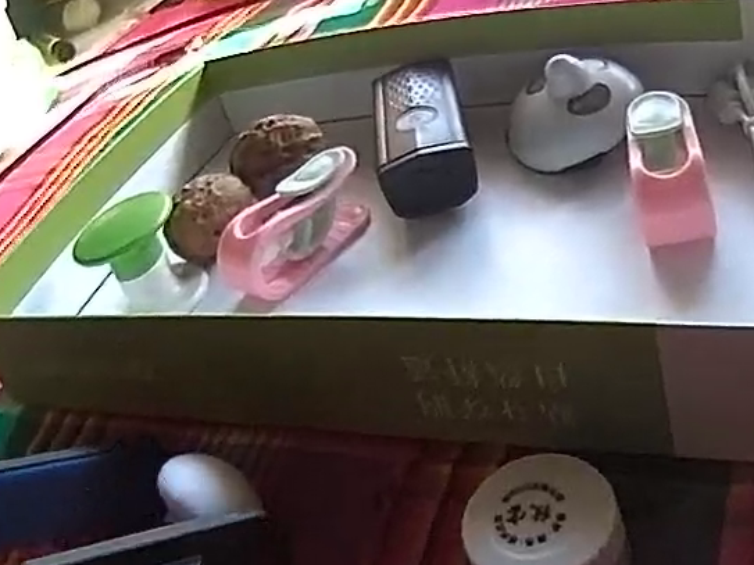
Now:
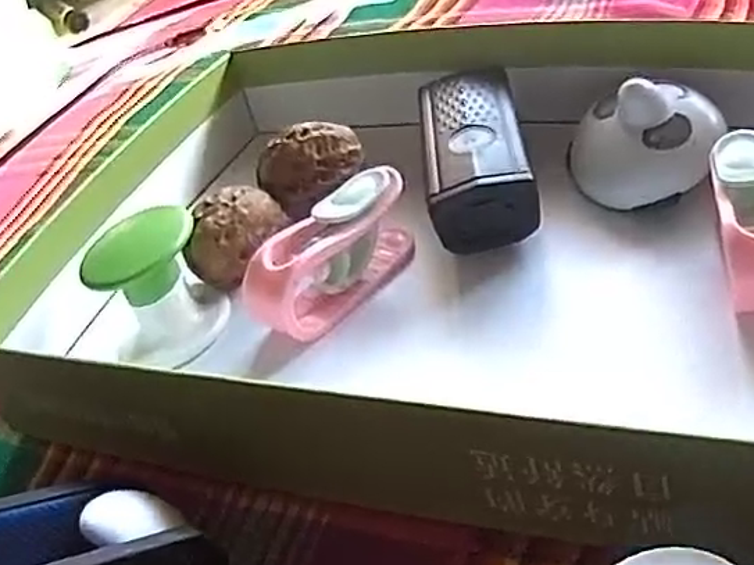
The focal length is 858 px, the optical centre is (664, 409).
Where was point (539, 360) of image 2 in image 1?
[474, 300]
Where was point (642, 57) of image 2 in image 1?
[571, 39]
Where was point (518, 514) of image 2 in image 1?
[448, 418]
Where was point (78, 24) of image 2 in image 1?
[65, 53]
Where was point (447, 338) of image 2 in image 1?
[397, 290]
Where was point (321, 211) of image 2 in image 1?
[284, 187]
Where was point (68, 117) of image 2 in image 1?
[59, 135]
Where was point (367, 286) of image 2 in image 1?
[327, 252]
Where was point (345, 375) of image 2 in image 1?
hidden
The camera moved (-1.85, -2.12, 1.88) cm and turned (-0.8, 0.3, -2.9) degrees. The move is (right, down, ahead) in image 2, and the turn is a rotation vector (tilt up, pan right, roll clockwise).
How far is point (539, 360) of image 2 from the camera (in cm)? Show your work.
Same point in image 1: (474, 300)
Lens distortion: small
With the camera's turn undone = (474, 300) rotated by (0.8, -0.3, 2.9) degrees = (475, 278)
Disparity in y = 278 - 360 = -82 px
Pixels from centre = 278 - 409 = -131 px
Depth = (focal length × move down - pixels from centre × move ahead) / disparity = (858 × (-2.12) - (-131) × 1.88) / (-82) = (-1818.96 - (-246.28)) / (-82) = -1572.68 / (-82) = 19.2 cm
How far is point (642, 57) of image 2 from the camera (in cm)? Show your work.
Same point in image 1: (571, 39)
Lens distortion: too large to triangulate
Estimated depth ≈ 23.0 cm
